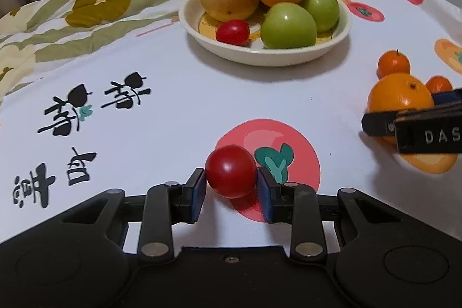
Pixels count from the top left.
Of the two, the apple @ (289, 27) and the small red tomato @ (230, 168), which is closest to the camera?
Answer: small red tomato
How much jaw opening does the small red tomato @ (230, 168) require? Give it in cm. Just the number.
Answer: 2.9
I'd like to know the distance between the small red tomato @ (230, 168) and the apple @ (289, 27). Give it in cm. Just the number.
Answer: 14.9
